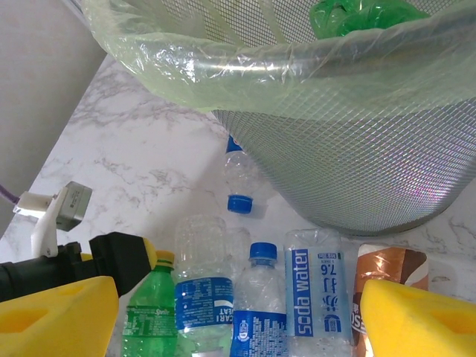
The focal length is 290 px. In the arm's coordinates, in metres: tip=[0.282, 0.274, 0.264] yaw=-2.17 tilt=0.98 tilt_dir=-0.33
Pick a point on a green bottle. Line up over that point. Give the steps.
Green bottle: pixel (149, 334)
Spot straight below the gripper: (322, 323)
Error right in the picture ≈ -0.176 m
Error up in the picture ≈ -0.008 m
Picture right, in the arm's axes = (cos(yaw), sin(yaw)) = (cos(-2.17), sin(-2.17)) = (-0.564, -0.826)
Picture up, in the arm's axes = (-sin(yaw), cos(yaw)) = (0.826, -0.564)
Move = error right * picture right + error up * picture up = -0.176 * (-0.564, -0.826) + (-0.008) * (0.826, -0.564) = (0.093, 0.150) m
New position = tip + move = (0.282, 0.274) + (0.093, 0.150) = (0.375, 0.424) m
Distance to move = sqrt(0.093^2 + 0.150^2) = 0.176 m
Lined up before moving (within 0.02 m)? 0.176 >= 0.02, so no
